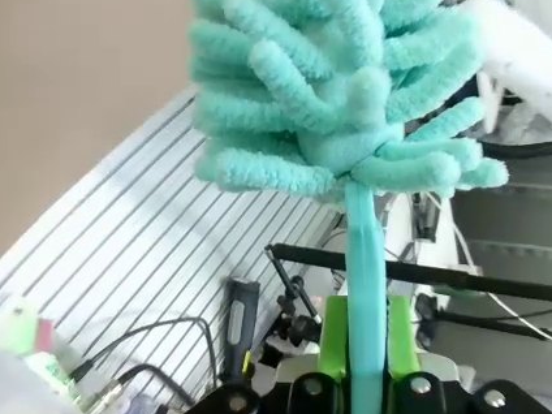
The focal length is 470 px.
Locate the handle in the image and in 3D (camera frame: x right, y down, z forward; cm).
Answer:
(365,271), at (2.2, 1.6, 11.4)

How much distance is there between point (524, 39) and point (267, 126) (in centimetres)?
65.2

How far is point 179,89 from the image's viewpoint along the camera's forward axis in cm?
45.4

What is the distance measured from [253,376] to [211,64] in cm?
72.4

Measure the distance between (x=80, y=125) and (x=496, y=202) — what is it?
3.428 meters

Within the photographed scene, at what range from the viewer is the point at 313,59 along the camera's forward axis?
0.357 ft

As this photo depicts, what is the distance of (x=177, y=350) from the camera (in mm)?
671

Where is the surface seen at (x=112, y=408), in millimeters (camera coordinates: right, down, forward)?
(-214, 269, 563)

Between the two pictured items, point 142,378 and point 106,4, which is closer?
point 106,4

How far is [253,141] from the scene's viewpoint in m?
0.123

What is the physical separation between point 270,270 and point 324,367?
72.8 centimetres

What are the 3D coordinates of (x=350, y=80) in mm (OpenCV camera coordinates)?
(18, -30, 107)

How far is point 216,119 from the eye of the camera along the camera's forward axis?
12.1 centimetres

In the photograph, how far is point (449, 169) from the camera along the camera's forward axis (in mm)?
104

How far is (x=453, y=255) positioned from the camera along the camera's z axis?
134.1 cm

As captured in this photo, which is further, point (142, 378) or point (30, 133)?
point (142, 378)

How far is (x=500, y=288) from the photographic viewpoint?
48.1 cm

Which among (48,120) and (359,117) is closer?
(359,117)
